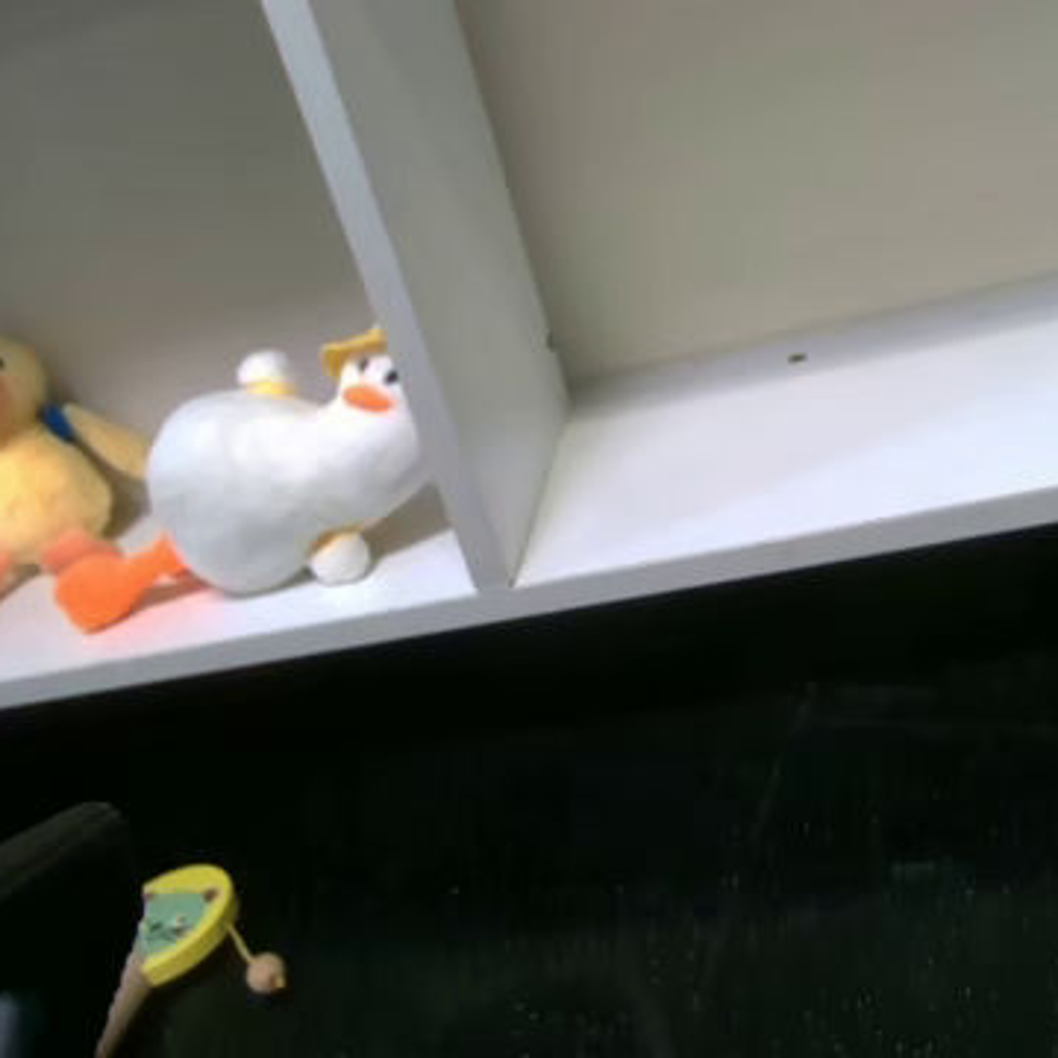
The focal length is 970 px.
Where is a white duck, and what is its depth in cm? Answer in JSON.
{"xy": [283, 471], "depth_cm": 33.9}
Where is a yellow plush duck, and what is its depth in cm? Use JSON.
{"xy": [27, 483], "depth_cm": 43.3}
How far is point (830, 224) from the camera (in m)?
0.460
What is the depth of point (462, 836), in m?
0.353
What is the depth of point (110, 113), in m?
0.414
